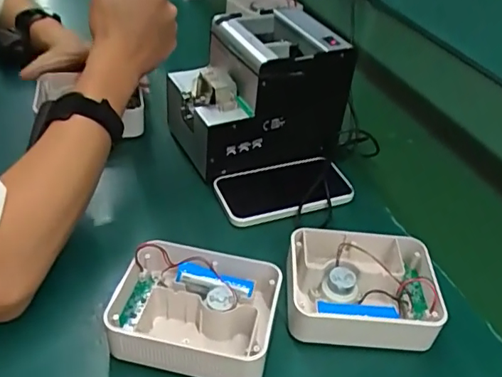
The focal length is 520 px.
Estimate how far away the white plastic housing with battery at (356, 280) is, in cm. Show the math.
Edges: (287, 308), (446, 308)
Actual size ≈ 14.2 cm
Size in the image = 446 - 287 = 159 px
Depth = focal length × actual size / size in the image = 520 × 14.2 / 159 = 46.4 cm
